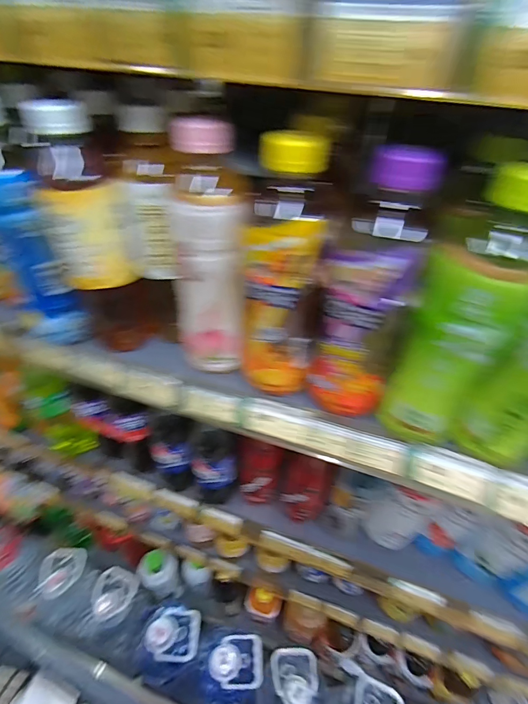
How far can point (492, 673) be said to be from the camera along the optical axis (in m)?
0.662

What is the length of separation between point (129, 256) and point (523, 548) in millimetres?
554

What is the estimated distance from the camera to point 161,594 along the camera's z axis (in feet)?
3.243

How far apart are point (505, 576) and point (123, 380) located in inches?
21.89

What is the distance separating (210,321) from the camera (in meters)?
0.341

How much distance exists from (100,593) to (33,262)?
0.912 m

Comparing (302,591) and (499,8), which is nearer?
(499,8)

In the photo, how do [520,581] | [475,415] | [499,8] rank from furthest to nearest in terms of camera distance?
[520,581], [475,415], [499,8]

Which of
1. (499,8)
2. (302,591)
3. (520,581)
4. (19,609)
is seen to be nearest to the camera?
(499,8)

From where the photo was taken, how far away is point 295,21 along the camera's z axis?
7.08 inches

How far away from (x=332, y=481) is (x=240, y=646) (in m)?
0.638

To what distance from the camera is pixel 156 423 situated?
49.6cm

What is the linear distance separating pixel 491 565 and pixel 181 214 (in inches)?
23.04

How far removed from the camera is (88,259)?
31.7 cm

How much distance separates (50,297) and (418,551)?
0.599 metres

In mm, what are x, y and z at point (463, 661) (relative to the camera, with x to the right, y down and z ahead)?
(367, 571, 678)

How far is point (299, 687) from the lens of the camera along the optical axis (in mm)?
757

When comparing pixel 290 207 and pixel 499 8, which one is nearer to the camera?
pixel 499 8

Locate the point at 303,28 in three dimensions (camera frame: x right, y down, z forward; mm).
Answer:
(19, -159, 181)

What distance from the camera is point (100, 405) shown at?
52.0 centimetres

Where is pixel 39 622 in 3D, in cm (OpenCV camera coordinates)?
(-61.2, 73.6, 100.2)

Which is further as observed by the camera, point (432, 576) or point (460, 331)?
point (432, 576)

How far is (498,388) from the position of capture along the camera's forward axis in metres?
0.264
